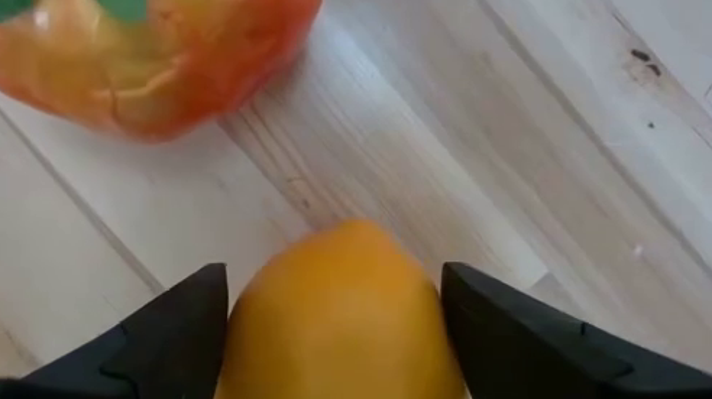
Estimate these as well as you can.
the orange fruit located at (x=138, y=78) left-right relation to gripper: Left
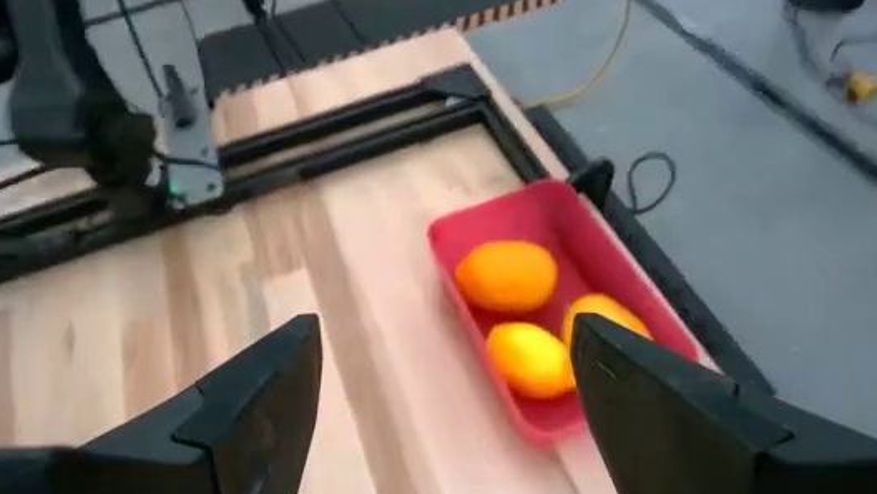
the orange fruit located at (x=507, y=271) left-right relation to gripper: Right
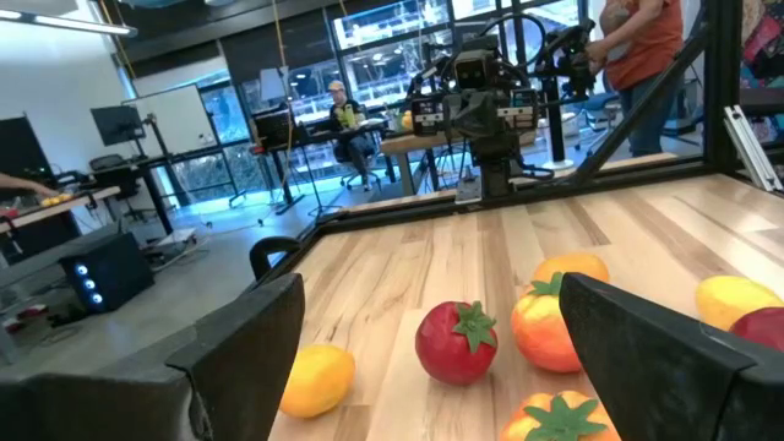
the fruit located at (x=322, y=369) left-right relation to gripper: Left
